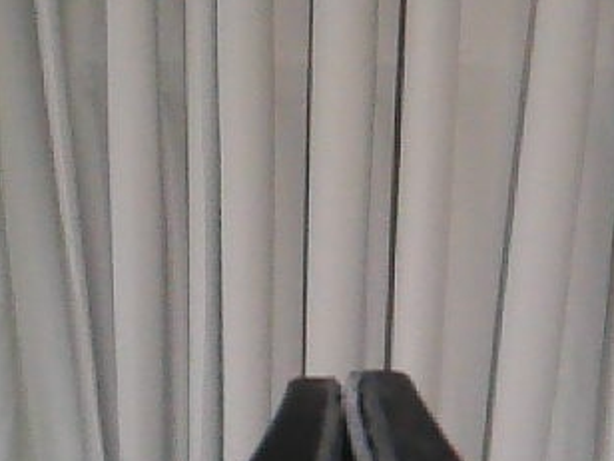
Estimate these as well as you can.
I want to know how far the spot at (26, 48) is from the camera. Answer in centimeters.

It's about 113.0 cm away.

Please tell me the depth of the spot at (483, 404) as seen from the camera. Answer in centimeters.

Roughly 131.9 cm.

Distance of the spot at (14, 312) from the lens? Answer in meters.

The spot at (14, 312) sits about 1.209 m away.

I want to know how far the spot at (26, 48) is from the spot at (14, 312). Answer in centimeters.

About 31.4 cm apart.

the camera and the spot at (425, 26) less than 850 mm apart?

nope

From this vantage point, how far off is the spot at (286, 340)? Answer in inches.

The depth is 51.0 in.

